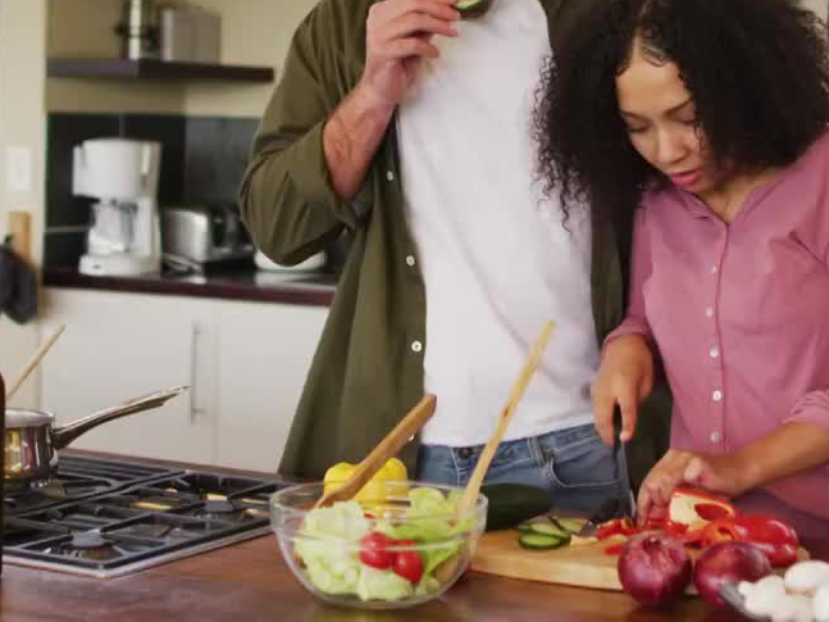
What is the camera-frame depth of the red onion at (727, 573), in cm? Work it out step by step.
Edge pixels: (699, 595), (764, 552)
Real span across the line of sight ≈ 6.8 cm
Span in pixels = √((764 − 699)² + (595 − 552)²) = 78 px
Focal length ≈ 1750 px
Distance = focal length × real span ÷ span in pixels = 1750 × 6.8 ÷ 78 = 152.6 cm
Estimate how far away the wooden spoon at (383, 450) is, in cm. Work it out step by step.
Edge pixels: (326, 505), (436, 397)
Real span across the line of sight ≈ 15.6 cm
Span in pixels = √((436 − 326)² + (505 − 397)²) = 154 px
Distance = focal length × real span ÷ span in pixels = 1750 × 15.6 ÷ 154 = 177.3 cm
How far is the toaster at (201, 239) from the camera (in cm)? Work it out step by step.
Edge pixels: (161, 249), (253, 249)
Real span across the line of sight ≈ 25.6 cm
Span in pixels = 253 − 161 = 92 px
Distance = focal length × real span ÷ span in pixels = 1750 × 25.6 ÷ 92 = 487.0 cm
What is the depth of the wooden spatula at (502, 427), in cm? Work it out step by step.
Edge pixels: (551, 320), (462, 511)
Real span across the line of sight ≈ 20.5 cm
Span in pixels = √((551 − 462)² + (511 − 320)²) = 211 px
Distance = focal length × real span ÷ span in pixels = 1750 × 20.5 ÷ 211 = 170.0 cm
